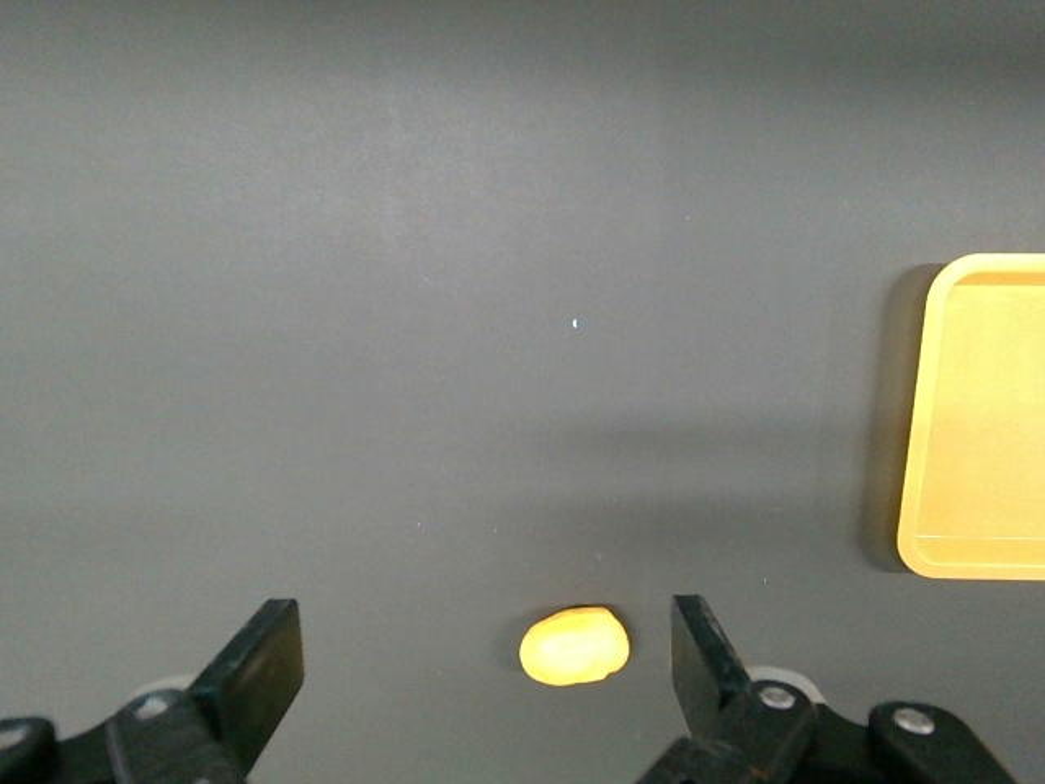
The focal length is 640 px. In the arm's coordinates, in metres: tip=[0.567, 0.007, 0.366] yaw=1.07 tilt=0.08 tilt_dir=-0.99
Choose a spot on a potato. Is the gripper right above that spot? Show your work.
Potato: at (577, 645)
Going straight down, the gripper lands at: (531, 405)
Gap right in the image ~ 0.036 m
Gap up in the image ~ -0.195 m
Image right, in the arm's axes = (cos(yaw), sin(yaw)) = (cos(1.07), sin(1.07)) = (0.480, 0.877)
Image up, in the arm's axes = (-sin(yaw), cos(yaw)) = (-0.877, 0.480)
Move = gap right * image right + gap up * image up = 0.036 * (0.480, 0.877) + (-0.195) * (-0.877, 0.480) = (0.188, -0.062) m
Target = tip + move = (0.567, 0.007) + (0.188, -0.062) = (0.755, -0.055) m
Length of the move = sqrt(0.188**2 + (-0.062)**2) = 0.198 m
Lined up (within 0.02 m)? 0.198 >= 0.02, so no
